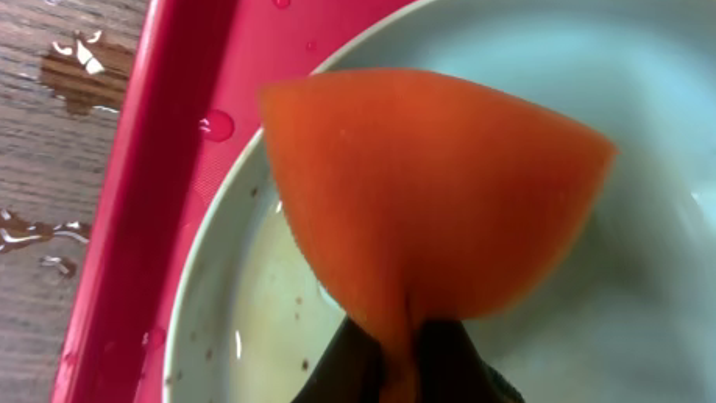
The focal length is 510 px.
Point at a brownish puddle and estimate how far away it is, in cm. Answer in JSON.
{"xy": [86, 64], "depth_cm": 11.3}
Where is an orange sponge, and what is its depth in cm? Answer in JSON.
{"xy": [440, 177], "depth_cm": 9.3}
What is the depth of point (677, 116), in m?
0.137
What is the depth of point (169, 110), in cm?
10.9
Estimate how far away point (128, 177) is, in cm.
10.4
